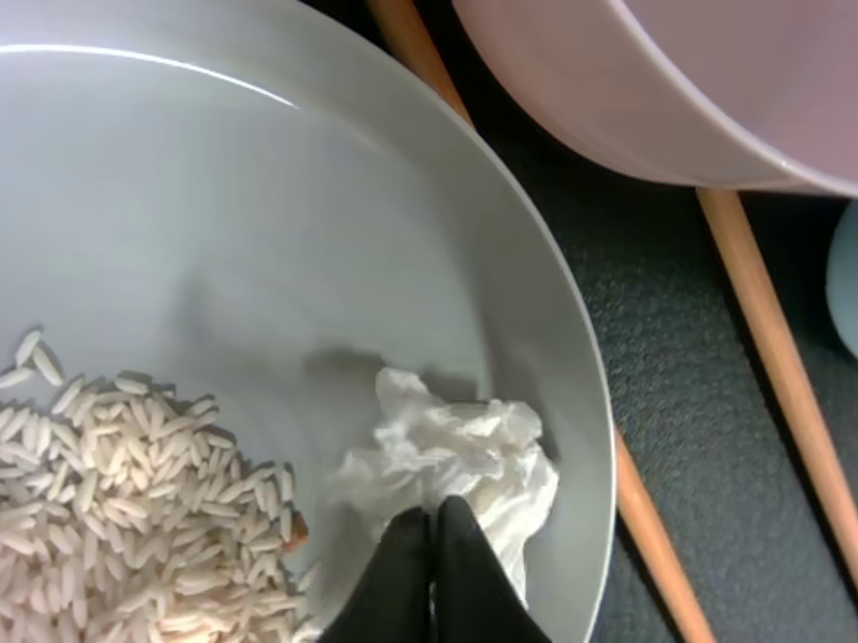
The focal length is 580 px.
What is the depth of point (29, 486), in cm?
10.2
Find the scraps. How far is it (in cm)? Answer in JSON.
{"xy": [63, 492], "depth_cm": 10.4}
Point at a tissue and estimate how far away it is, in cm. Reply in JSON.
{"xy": [456, 454], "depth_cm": 11.4}
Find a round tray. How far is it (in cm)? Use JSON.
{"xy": [537, 313], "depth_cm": 11.5}
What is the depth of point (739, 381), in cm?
14.6
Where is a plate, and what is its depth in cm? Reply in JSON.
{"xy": [224, 233], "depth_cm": 10.9}
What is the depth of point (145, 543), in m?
0.106
